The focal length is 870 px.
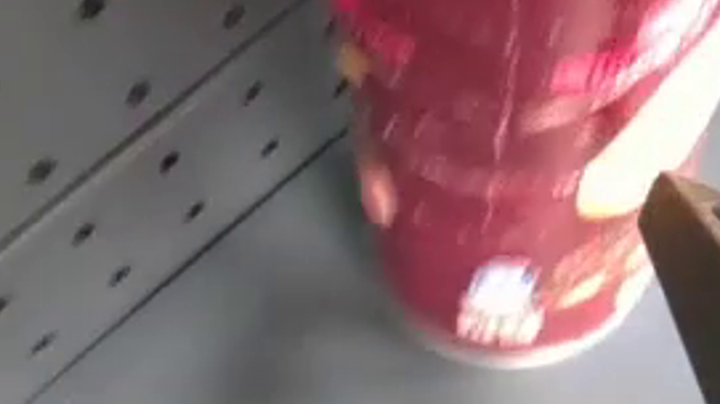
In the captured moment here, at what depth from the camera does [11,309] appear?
182mm

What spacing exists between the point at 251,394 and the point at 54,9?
4.01 inches

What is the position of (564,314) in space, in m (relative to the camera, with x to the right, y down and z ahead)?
(0.041, 0.024, 0.188)

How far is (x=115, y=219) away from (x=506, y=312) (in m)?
0.087

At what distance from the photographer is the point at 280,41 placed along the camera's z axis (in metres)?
0.195

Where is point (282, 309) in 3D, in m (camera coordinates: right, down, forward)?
(-0.020, 0.027, 0.215)

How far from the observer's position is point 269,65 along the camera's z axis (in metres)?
0.198

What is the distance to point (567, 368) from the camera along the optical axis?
203 mm

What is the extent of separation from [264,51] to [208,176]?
0.110ft

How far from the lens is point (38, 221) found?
0.173 metres

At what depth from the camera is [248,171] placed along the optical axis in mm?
218

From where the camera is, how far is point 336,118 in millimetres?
233

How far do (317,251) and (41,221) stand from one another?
74mm

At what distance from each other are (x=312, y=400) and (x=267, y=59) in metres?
0.079

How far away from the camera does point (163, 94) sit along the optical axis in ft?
0.581

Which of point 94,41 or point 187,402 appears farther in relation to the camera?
point 187,402

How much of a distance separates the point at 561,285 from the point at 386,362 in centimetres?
4.8

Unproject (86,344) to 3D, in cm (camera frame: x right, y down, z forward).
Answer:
(-6.8, 3.5, 20.8)

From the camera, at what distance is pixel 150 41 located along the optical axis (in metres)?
0.166
